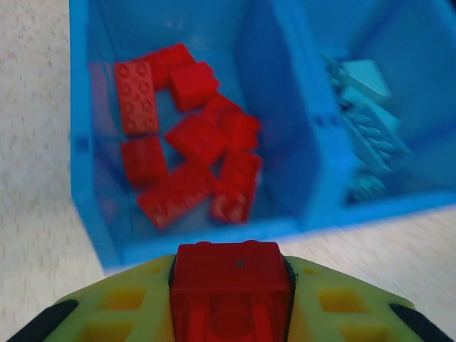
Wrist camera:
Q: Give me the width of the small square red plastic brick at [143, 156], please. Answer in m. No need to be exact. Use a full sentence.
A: Width-wise, the small square red plastic brick at [143, 156] comes in at 0.03 metres.
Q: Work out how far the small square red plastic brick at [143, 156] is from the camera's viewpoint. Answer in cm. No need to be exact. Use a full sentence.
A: The small square red plastic brick at [143, 156] sits 23 centimetres from the camera.
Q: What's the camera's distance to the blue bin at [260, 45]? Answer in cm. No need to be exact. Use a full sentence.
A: The camera sees the blue bin at [260, 45] at a depth of 24 centimetres.
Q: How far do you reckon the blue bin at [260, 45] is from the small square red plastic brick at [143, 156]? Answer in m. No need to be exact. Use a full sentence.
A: The small square red plastic brick at [143, 156] lies at a distance from the blue bin at [260, 45] of about 0.14 metres.
